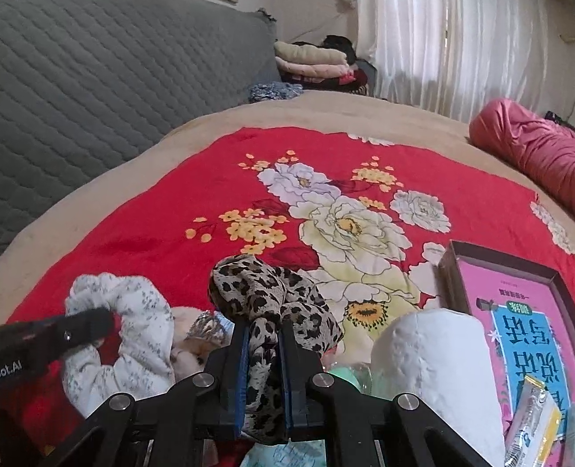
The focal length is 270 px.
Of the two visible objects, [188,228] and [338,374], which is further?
[188,228]

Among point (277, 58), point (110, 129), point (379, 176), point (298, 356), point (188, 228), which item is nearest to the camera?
point (298, 356)

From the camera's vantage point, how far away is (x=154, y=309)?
0.483 feet

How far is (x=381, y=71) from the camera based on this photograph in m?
2.24

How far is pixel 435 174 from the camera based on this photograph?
52.4cm

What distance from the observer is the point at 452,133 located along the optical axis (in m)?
1.03

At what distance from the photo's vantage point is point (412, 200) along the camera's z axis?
0.43 m

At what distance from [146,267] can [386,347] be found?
0.811 feet

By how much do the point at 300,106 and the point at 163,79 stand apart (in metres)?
0.60

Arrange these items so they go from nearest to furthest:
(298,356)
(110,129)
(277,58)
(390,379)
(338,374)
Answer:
(298,356), (390,379), (338,374), (110,129), (277,58)

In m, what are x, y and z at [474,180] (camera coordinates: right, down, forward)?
(0.443, -0.133, 0.530)

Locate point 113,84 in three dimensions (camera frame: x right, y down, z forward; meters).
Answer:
(-0.437, -0.401, 0.527)

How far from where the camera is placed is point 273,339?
10.4cm

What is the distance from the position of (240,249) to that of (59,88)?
22.28 inches

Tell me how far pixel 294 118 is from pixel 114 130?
55.9 centimetres

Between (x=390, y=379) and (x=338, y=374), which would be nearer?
(x=390, y=379)

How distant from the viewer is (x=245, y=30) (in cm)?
117.4

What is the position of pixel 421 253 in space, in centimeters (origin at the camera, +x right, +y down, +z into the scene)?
(17.1, 2.3, 31.6)

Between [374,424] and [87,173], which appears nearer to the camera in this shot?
[374,424]

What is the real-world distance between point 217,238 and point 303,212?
0.431ft

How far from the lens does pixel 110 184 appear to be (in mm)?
461

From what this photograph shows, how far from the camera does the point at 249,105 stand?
1.09 metres

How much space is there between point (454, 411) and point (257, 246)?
0.26 metres
